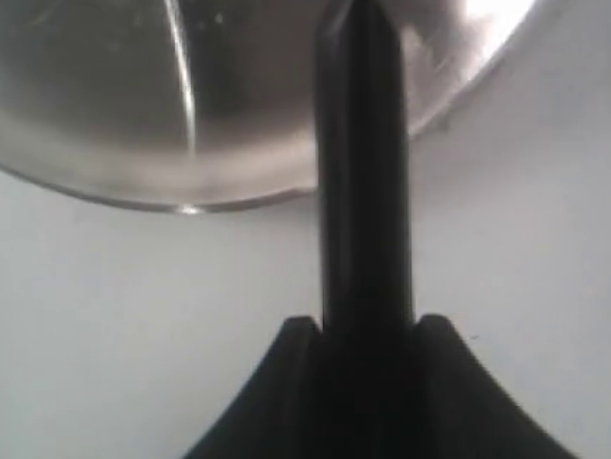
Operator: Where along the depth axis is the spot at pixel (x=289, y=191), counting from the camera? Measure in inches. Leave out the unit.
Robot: 7.9
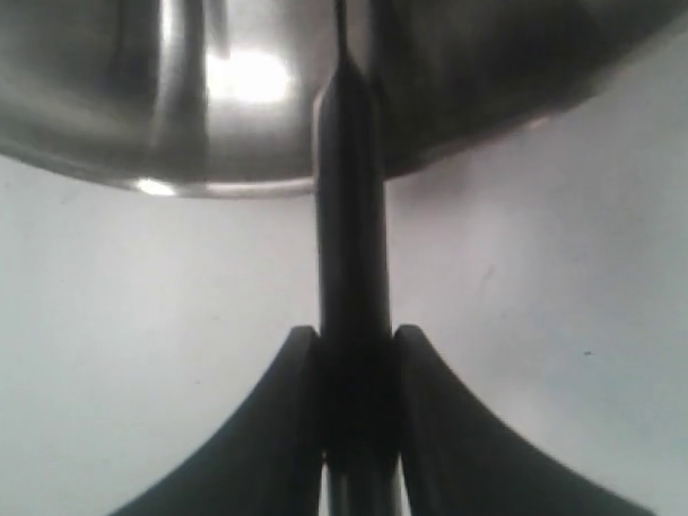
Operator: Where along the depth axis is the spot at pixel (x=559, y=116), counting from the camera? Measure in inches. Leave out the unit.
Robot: 4.4
